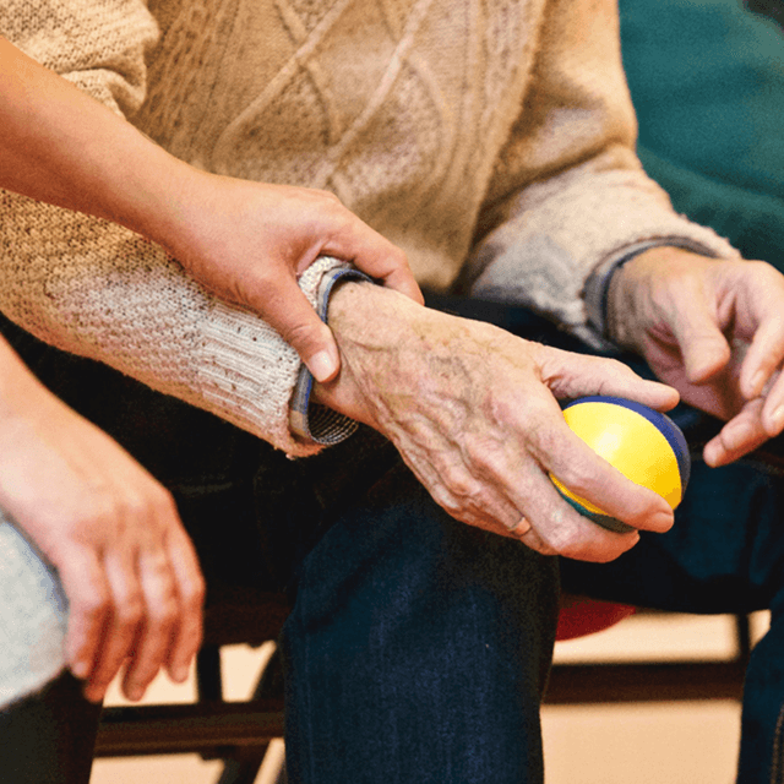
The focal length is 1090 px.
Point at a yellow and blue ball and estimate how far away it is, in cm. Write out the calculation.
Location: (629, 450)
Endpoints: (570, 403), (682, 493)
Span in pixels = √((682 − 570)² + (493 − 403)²) = 144 px
Actual span ≈ 6.6 cm
Depth = focal length × actual span / span in pixels = 1090 × 6.6 / 144 = 50.0 cm
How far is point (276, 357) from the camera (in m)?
0.556
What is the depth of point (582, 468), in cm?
47.4
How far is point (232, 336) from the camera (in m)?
0.566
